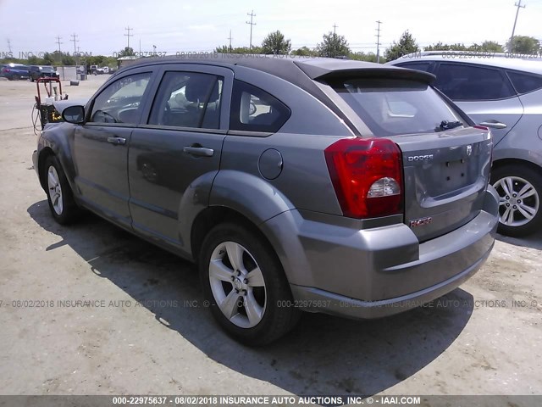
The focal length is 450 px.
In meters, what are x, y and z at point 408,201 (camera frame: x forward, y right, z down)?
(2.39, 0.73, -0.01)

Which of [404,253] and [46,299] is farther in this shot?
[46,299]

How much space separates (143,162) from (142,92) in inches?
25.2

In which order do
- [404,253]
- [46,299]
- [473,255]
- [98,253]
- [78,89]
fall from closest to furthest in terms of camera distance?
[404,253]
[473,255]
[46,299]
[98,253]
[78,89]

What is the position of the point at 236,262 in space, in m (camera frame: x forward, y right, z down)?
(2.81, -0.21, 0.37)

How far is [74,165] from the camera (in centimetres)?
449

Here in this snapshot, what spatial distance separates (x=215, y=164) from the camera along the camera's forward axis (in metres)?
2.85

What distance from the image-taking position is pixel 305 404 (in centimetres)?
240

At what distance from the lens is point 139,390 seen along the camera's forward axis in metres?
2.49

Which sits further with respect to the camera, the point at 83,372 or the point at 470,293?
the point at 470,293

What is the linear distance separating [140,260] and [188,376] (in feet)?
5.80

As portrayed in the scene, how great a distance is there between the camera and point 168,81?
3.45m

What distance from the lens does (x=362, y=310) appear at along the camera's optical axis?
7.63 ft

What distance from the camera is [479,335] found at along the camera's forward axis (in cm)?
306

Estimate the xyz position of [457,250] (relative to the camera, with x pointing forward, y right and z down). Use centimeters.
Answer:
(262, 109, 27)

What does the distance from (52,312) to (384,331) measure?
93.2 inches

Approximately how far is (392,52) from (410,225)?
187ft

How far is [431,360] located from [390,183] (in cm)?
122

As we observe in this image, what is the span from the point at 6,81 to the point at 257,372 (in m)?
49.7

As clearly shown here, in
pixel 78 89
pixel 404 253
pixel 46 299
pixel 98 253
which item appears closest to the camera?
pixel 404 253

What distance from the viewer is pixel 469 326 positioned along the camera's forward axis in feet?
10.4

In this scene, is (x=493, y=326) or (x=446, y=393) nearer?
(x=446, y=393)

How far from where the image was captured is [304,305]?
2.49m
